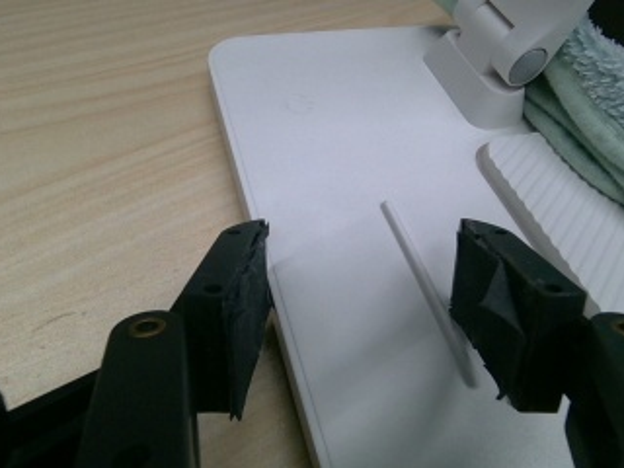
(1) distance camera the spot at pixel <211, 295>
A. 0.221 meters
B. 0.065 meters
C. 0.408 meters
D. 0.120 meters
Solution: B
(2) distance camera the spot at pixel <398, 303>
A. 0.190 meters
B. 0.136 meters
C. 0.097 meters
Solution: C
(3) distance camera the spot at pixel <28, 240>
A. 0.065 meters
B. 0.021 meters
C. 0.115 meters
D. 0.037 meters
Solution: C
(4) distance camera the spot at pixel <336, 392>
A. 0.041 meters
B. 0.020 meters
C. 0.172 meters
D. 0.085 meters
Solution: D
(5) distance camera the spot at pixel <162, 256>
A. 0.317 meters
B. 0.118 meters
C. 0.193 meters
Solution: B
